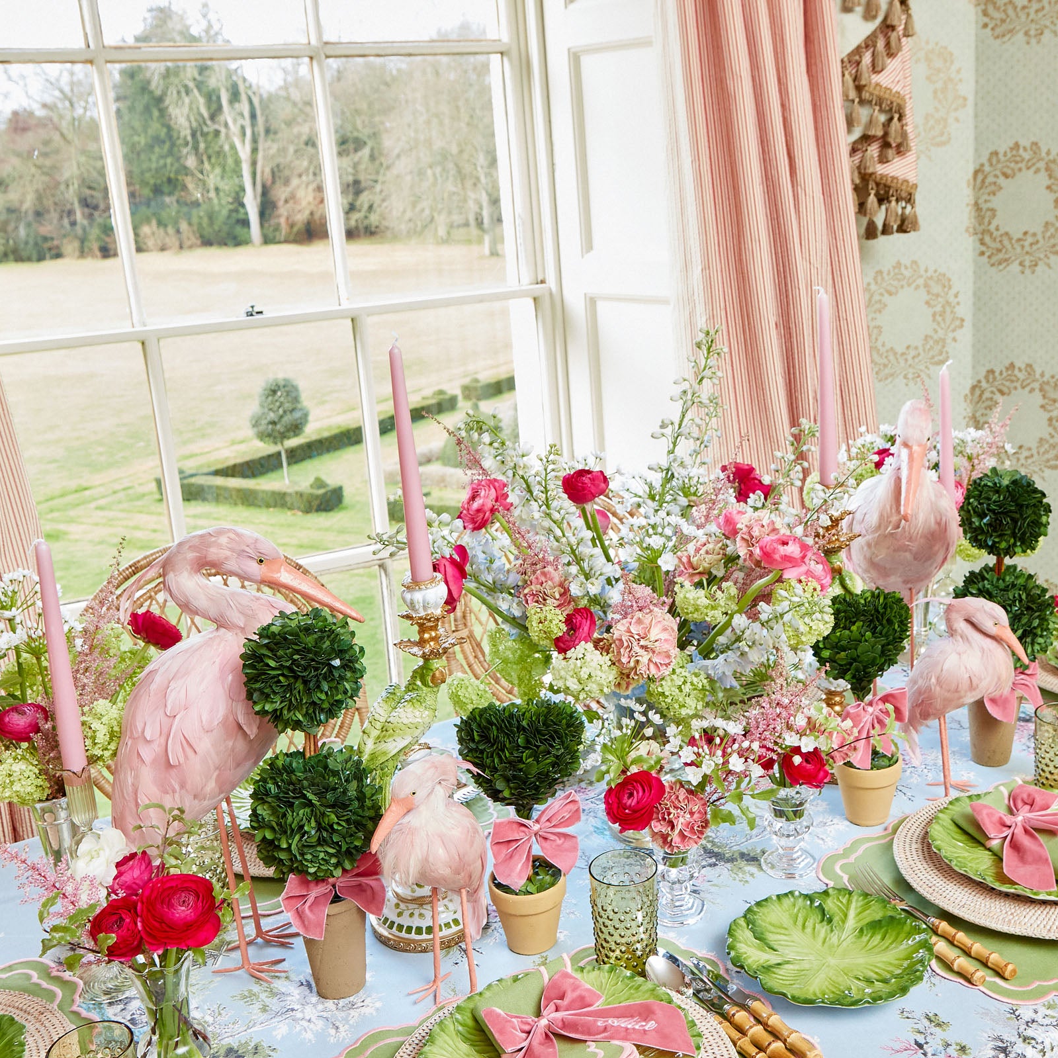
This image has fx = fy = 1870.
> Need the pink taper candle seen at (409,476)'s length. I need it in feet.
0.8
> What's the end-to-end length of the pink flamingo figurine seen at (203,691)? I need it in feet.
1.5
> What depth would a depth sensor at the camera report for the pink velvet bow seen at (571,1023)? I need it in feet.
6.1
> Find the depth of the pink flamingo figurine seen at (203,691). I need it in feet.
6.5
